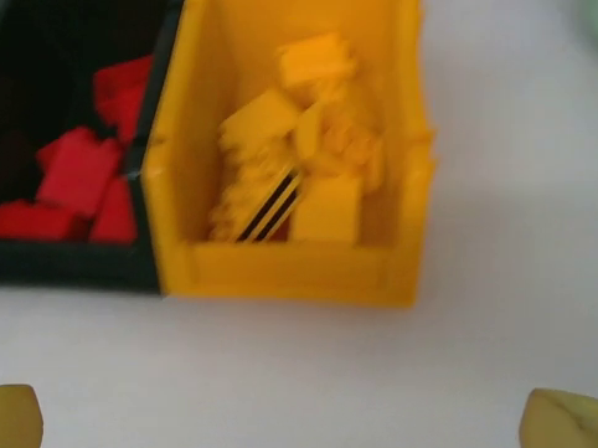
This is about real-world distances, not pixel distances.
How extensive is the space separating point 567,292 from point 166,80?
0.738ft

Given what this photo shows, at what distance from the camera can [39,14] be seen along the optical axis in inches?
11.79

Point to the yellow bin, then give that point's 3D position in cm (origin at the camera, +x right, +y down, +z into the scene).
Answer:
(289, 277), at (-0.5, 2.5, 22.8)

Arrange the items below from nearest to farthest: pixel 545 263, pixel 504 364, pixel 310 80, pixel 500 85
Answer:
pixel 504 364
pixel 545 263
pixel 310 80
pixel 500 85

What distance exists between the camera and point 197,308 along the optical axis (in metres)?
0.264

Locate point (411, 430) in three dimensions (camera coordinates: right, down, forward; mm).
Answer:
(52, 96, 225)

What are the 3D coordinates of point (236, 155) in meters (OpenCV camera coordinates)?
(-0.035, -0.037, 0.269)

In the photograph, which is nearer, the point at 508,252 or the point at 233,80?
the point at 508,252

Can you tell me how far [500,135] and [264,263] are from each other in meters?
0.165

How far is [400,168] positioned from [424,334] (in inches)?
3.35

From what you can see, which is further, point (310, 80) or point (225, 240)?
point (310, 80)

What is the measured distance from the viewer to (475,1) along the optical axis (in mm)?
344

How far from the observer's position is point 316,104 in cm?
26.8

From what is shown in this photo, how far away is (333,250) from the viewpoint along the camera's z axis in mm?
223

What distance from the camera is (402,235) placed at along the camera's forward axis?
0.210 meters

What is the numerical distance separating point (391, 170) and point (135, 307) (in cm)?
15.7

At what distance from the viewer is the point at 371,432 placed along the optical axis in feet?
0.742

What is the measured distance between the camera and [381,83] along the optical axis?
0.987 ft
